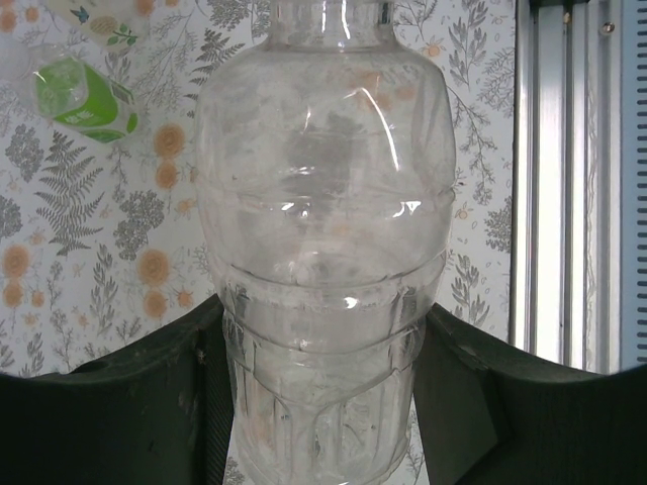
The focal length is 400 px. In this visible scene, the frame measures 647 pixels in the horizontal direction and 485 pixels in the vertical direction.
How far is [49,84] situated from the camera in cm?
35.4

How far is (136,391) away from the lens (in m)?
0.06

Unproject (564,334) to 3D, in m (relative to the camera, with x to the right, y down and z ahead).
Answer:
(0.226, 0.084, 0.362)

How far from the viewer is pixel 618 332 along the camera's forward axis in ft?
1.16

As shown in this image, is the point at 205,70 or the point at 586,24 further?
the point at 205,70

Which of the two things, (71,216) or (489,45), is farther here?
(71,216)

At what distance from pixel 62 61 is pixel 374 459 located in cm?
41.8

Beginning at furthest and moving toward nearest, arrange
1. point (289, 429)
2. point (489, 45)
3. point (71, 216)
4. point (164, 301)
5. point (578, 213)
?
point (71, 216) > point (164, 301) > point (489, 45) > point (578, 213) > point (289, 429)

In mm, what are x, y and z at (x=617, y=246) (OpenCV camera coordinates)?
(271, 2, 357)

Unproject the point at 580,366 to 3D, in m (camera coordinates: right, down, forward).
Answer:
(0.238, 0.112, 0.358)

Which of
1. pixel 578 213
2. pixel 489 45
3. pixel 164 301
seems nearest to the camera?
pixel 578 213

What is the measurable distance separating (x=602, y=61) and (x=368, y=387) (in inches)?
16.69

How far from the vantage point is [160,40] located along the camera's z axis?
0.47 m

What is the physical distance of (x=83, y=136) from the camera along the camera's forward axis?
48.3cm

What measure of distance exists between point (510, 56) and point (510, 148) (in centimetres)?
9.3

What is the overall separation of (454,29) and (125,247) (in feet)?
1.41

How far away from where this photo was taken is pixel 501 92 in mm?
386

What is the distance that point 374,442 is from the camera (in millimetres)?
111

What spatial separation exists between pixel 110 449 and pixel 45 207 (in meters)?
0.54

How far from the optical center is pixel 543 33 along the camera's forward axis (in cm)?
38.2

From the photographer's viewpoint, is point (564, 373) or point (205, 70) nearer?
point (564, 373)

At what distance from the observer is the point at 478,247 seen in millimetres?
382

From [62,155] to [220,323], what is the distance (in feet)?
1.63
